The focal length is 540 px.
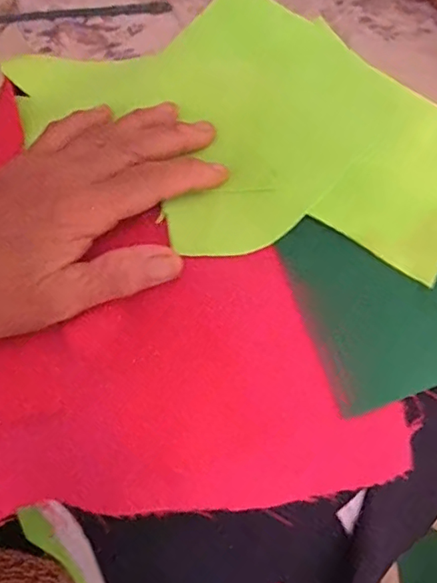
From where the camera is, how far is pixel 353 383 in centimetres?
22.9

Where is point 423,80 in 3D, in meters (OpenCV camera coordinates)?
(0.330, -0.338, 0.854)

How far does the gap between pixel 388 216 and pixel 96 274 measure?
14.3cm

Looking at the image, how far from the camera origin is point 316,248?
9.89 inches

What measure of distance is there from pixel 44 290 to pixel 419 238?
175 mm

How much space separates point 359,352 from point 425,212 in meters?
0.084

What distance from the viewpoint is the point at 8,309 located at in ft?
0.769

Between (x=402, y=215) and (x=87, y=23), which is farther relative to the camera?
(x=87, y=23)

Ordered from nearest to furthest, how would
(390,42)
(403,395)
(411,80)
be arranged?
(403,395)
(411,80)
(390,42)

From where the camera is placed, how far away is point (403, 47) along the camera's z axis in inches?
36.61

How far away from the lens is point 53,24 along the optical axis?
0.966m

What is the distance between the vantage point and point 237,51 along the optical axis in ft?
1.169

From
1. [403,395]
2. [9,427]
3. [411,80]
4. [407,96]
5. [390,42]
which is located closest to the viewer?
[403,395]

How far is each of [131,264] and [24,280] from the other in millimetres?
46

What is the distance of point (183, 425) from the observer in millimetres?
237

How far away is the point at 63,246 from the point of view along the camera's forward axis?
0.238 metres

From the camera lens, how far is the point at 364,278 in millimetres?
246

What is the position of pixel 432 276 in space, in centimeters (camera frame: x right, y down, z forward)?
(9.9, -0.7, 24.6)

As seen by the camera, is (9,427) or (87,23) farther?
(87,23)

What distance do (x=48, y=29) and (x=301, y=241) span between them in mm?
907

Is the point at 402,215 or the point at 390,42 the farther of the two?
the point at 390,42

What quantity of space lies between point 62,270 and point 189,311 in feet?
0.192

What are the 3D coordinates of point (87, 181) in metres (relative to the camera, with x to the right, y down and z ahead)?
(-0.063, -0.053, 0.258)
